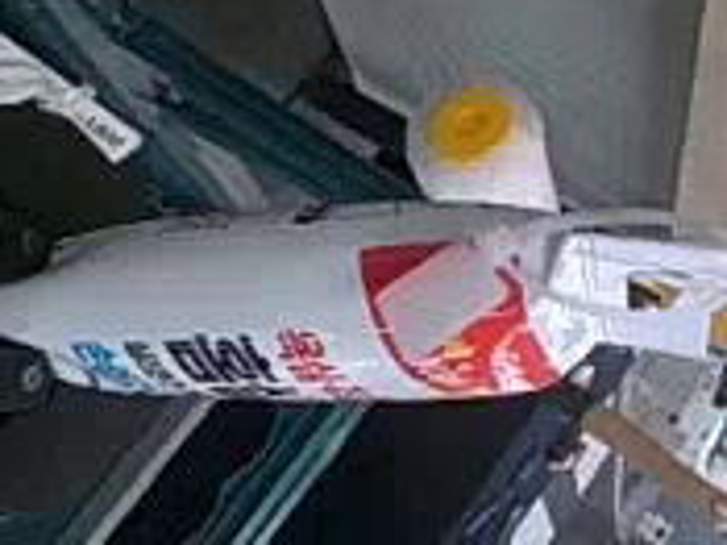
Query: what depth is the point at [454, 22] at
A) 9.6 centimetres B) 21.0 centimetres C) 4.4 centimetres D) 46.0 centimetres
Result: D)
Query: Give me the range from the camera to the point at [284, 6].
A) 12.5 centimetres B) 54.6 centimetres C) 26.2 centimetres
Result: B)
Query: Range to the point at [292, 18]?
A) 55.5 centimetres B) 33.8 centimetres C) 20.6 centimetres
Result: A)
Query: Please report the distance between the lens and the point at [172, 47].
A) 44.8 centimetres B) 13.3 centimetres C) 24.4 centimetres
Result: C)
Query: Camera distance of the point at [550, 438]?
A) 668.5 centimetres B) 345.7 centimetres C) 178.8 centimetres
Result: C)
